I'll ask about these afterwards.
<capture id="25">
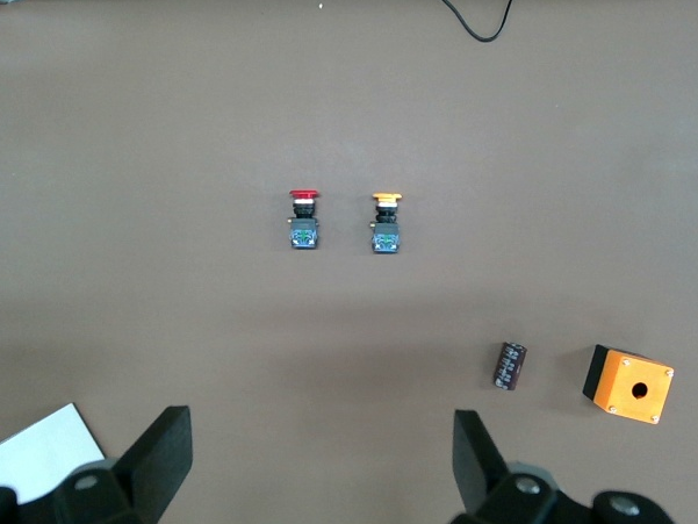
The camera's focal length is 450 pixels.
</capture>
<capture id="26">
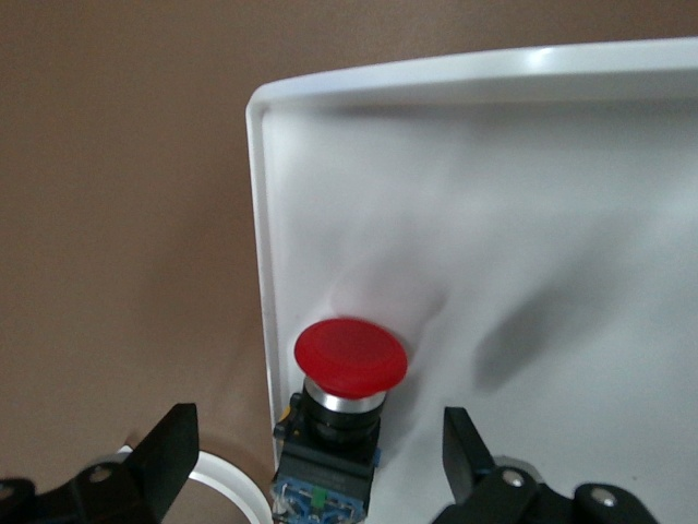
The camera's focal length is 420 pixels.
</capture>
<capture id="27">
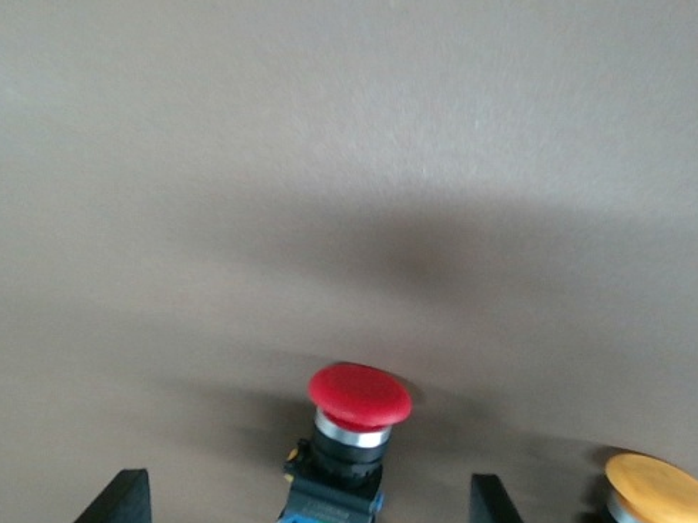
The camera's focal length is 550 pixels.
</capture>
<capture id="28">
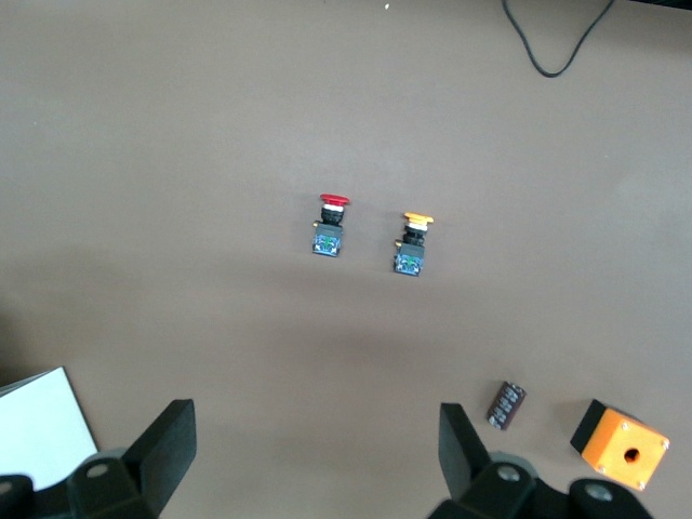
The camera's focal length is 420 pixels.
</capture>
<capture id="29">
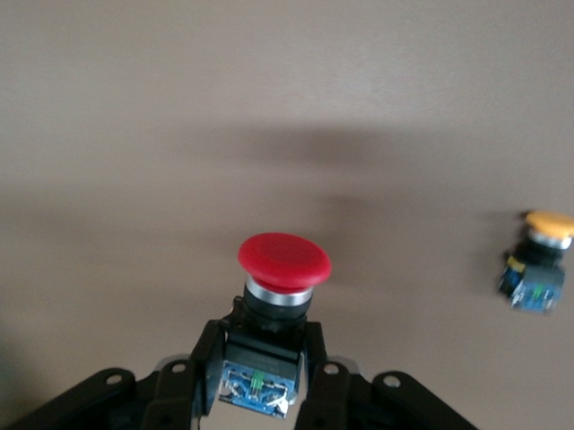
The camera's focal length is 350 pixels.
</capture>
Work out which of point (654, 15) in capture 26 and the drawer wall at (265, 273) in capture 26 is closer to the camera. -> The drawer wall at (265, 273) in capture 26
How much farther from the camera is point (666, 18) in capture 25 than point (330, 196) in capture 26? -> 43.5 centimetres
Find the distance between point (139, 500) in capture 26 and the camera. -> 9.7 centimetres
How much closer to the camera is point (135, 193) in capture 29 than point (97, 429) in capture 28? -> 26.4 centimetres
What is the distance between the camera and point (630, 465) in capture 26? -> 16.2 centimetres
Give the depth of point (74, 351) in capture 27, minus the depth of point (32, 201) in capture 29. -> -11.5 centimetres
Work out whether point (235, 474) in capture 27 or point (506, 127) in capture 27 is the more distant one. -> Point (235, 474) in capture 27
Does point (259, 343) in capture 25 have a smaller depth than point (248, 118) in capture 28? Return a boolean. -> False
